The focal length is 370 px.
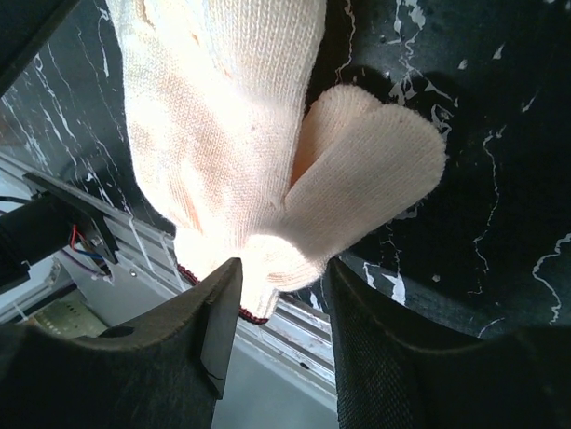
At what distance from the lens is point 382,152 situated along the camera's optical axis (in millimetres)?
105

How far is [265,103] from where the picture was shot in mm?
115

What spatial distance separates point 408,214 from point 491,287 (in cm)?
3.6

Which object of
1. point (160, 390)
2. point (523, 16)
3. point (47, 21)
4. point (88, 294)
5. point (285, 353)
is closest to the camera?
point (160, 390)

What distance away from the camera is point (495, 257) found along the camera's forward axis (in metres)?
0.113

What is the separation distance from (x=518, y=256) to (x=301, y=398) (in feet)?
0.702

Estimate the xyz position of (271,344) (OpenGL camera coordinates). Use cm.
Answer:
(-1.0, -9.4, -26.2)

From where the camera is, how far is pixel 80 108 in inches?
10.35

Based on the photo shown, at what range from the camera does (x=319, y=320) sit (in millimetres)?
202

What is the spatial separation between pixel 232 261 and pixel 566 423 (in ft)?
0.384

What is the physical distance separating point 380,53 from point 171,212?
0.382 feet

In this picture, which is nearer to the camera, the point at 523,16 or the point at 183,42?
the point at 523,16

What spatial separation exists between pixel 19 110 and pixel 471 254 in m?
0.424

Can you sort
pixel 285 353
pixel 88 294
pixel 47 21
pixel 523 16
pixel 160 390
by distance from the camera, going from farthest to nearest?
1. pixel 88 294
2. pixel 285 353
3. pixel 47 21
4. pixel 523 16
5. pixel 160 390

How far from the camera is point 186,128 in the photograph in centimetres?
14.9

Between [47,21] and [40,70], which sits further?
[40,70]

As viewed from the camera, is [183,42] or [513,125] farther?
[183,42]

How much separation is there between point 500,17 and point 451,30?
0.011m

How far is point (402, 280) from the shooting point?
14.4 centimetres

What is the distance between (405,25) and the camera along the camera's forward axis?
95 millimetres

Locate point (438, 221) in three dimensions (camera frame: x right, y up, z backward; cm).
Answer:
(5.0, -0.2, -12.0)

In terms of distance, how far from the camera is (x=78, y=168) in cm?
33.7

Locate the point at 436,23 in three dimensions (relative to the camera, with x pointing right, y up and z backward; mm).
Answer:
(38, 48, -90)
